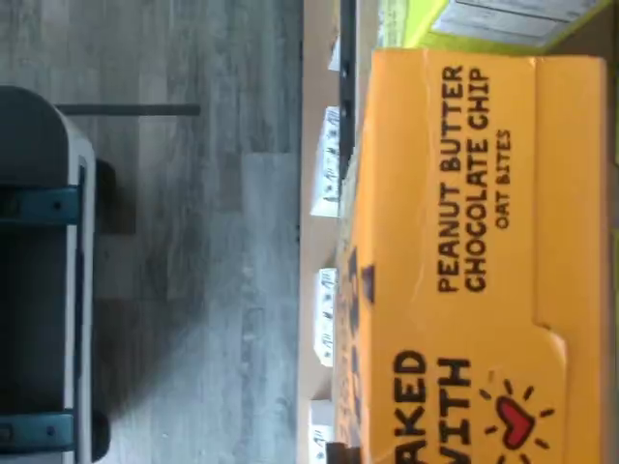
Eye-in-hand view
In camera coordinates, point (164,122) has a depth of 99.3 centimeters.
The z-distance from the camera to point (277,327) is 97.6 centimeters.
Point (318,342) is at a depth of 74.7 centimeters.
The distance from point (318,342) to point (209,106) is 48.0 centimeters.
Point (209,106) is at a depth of 100.2 centimeters.
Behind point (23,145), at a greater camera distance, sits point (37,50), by 34.7 centimeters.
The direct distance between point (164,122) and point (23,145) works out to 36.9 centimeters.
